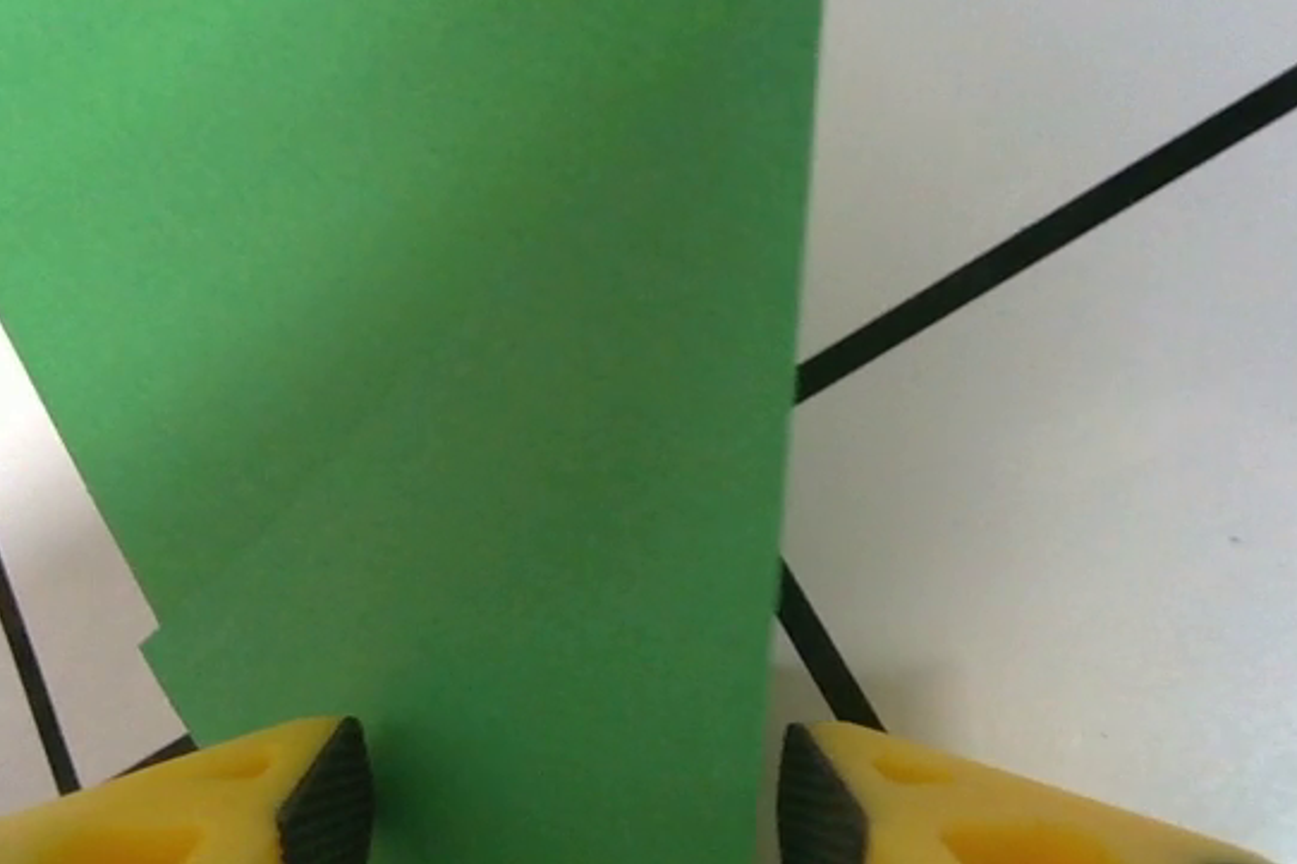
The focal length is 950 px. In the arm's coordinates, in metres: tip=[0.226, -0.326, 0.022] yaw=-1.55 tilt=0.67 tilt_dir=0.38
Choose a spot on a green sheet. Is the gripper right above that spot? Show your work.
Green sheet: pixel (364, 168)
Going straight down, the gripper lands at: (611, 736)
Offset right in the picture ≈ -0.033 m
Offset up in the picture ≈ 0.073 m
Picture right, in the arm's axes = (cos(yaw), sin(yaw)) = (cos(-1.55), sin(-1.55)) = (0.021, -1.000)
Picture up, in the arm's axes = (-sin(yaw), cos(yaw)) = (1.000, 0.021)
Move = offset right × picture right + offset up × picture up = -0.033 × (0.021, -1.000) + 0.073 × (1.000, 0.021) = (0.072, 0.035) m
New position = tip + move = (0.226, -0.326) + (0.072, 0.035) = (0.298, -0.291) m
Length of the move = √(0.072² + 0.035²) = 0.080 m
Lined up (within 0.02 m)? 0.080 ≥ 0.02, so no
